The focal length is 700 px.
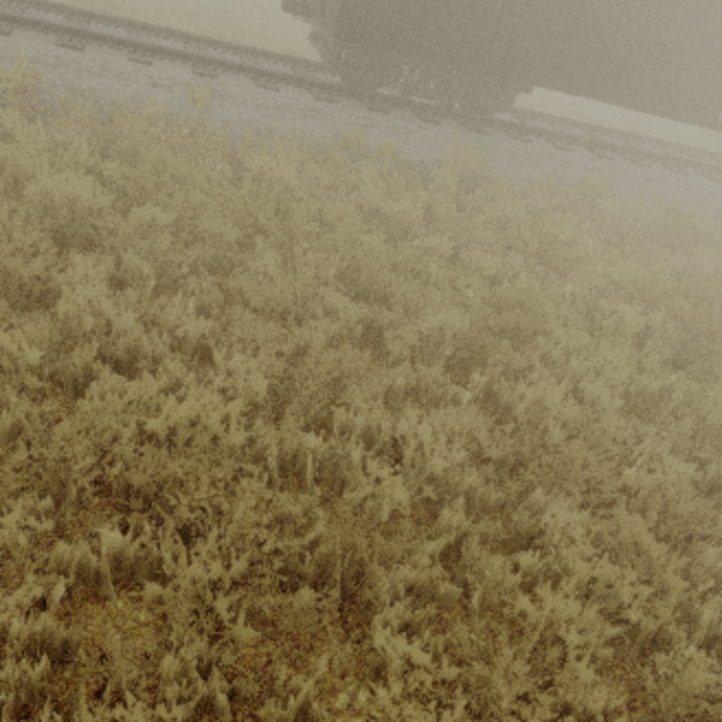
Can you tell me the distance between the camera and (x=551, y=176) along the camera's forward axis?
11890 millimetres

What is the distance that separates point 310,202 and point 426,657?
6.05 meters

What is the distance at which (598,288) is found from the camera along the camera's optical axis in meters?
8.95

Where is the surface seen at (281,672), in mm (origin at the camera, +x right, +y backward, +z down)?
(-385, -3545, 1528)

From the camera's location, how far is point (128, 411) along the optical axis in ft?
15.9

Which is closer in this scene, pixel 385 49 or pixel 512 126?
pixel 385 49

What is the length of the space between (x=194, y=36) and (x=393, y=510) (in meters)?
10.6

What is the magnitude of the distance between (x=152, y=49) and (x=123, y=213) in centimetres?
463

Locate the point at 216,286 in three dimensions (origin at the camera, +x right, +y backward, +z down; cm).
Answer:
(-138, -677, -73)

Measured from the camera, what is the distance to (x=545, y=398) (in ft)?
19.0

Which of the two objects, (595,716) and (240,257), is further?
(240,257)

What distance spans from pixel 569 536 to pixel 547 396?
1.25 m

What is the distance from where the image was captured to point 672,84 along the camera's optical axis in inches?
499

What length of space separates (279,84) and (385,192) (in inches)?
147

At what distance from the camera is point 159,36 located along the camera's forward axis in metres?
12.3

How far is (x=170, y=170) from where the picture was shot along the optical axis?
8.07 m

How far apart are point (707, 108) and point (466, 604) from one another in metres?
12.4

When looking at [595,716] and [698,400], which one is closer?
[595,716]

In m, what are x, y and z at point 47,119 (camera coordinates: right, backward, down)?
(-4.05, -9.13, -3.14)

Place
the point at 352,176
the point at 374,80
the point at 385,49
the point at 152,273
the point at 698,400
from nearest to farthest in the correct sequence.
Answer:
1. the point at 152,273
2. the point at 698,400
3. the point at 352,176
4. the point at 385,49
5. the point at 374,80

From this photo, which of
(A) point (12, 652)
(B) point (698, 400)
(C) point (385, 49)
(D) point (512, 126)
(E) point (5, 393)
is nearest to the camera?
(A) point (12, 652)

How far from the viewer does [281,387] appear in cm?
545

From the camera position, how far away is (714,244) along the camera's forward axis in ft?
37.5
